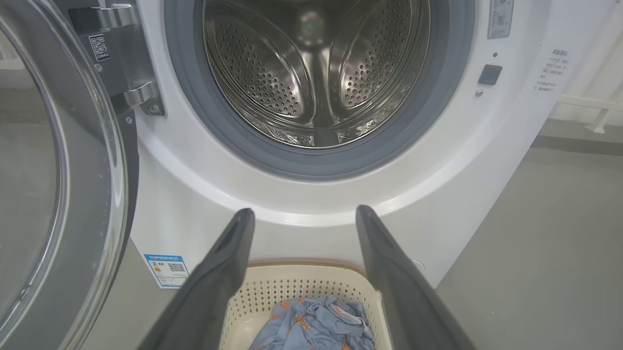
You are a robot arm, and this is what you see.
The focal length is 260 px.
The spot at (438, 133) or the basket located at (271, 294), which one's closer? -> The spot at (438, 133).
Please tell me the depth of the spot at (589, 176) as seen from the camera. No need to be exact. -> About 100 cm.
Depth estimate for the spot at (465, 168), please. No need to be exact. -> About 35 cm.
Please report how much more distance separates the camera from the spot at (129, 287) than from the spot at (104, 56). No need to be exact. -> About 29 cm.
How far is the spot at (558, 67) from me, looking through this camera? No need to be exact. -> About 27 cm.
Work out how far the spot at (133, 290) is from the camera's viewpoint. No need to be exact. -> About 50 cm.
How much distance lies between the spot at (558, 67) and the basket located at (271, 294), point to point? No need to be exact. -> About 52 cm.
